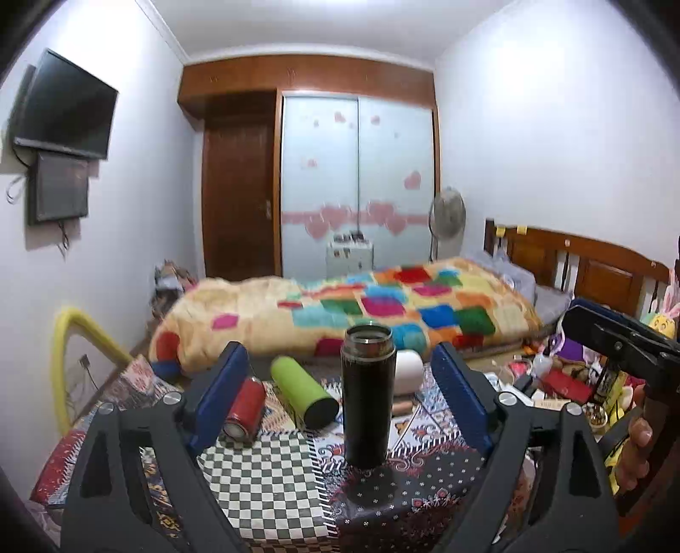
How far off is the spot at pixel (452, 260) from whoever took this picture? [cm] 150.0 cm
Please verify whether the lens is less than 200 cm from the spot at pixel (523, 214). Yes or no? Yes
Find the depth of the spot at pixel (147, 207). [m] 1.547 m
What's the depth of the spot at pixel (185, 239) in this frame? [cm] 237.6 cm
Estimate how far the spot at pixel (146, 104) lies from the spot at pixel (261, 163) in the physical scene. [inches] 59.3 in
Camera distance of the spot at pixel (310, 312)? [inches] 32.7 in
